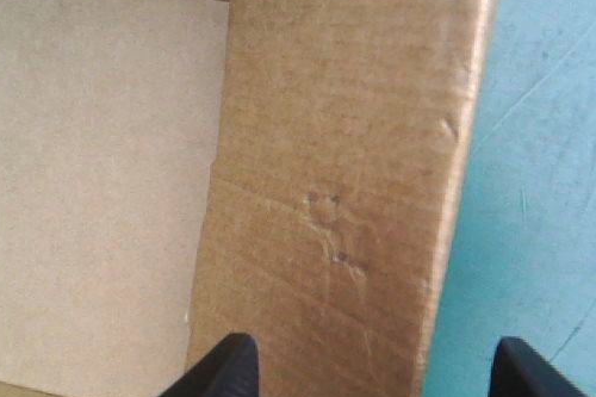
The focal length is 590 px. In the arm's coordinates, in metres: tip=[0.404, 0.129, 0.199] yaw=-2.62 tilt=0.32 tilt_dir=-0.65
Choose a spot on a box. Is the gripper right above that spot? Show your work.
Box: pixel (84, 101)
Where the gripper would land: (405, 283)
Error right in the image ≈ -0.130 m
Error up in the image ≈ 0.069 m
Image right, in the arm's axes = (cos(yaw), sin(yaw)) = (cos(-2.62), sin(-2.62)) = (-0.867, -0.498)
Image up, in the arm's axes = (-sin(yaw), cos(yaw)) = (0.498, -0.867)
Move = error right * image right + error up * image up = -0.130 * (-0.867, -0.498) + 0.069 * (0.498, -0.867) = (0.147, 0.005) m
Goal = tip + move = (0.404, 0.129) + (0.147, 0.005) = (0.551, 0.134) m
Length of the move = sqrt(0.147^2 + 0.005^2) = 0.147 m
Lined up (within 0.02 m)? 0.147 >= 0.02, so no
